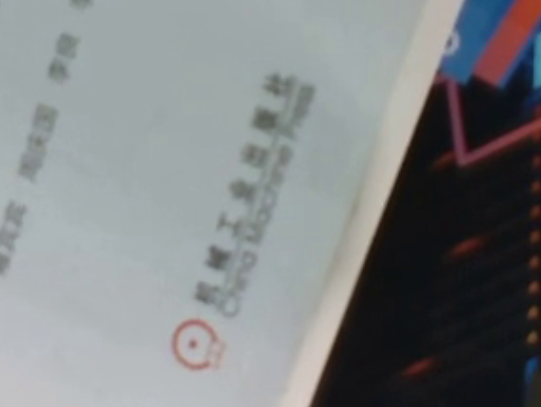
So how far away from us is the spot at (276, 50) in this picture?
0.101 m
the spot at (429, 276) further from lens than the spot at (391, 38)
yes
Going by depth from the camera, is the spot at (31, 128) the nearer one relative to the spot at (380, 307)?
yes
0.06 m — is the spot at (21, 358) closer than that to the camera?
no
